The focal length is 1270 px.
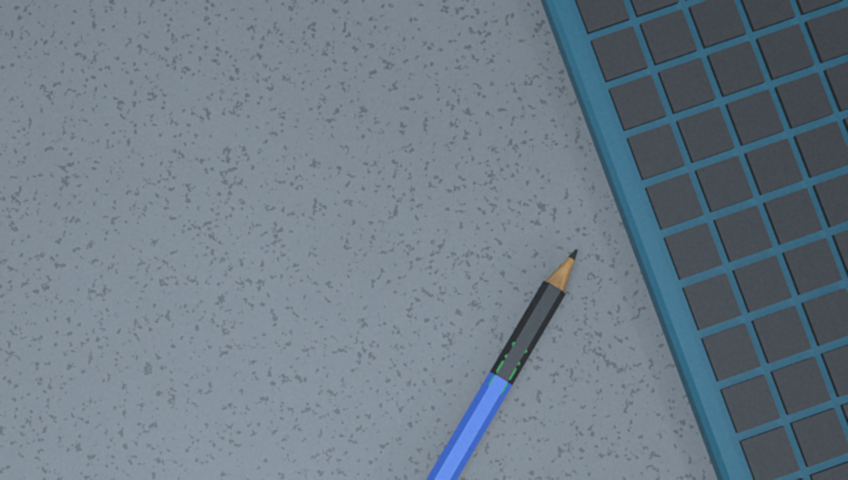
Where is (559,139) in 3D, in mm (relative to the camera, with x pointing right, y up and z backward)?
(50, 37, -474)

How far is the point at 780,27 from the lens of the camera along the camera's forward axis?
1.522 ft

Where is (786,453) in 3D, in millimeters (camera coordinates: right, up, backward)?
(126, -74, -443)

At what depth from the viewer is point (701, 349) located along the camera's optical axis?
0.451 meters

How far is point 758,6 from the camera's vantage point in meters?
0.462

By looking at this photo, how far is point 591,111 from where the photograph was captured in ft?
1.513

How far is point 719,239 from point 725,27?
7.7cm

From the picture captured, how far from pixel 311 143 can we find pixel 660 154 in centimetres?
12.8

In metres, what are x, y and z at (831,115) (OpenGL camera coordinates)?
(0.147, 0.045, -0.460)

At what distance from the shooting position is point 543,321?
0.457 meters

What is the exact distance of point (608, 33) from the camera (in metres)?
0.464

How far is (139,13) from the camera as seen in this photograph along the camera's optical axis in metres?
0.480

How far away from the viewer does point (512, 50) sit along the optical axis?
0.478 m

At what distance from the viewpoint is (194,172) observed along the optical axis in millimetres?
472

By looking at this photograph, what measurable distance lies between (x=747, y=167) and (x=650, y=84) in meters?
0.046

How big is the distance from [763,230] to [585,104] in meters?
0.078

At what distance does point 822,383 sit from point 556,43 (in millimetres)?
156

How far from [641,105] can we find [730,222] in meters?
0.052
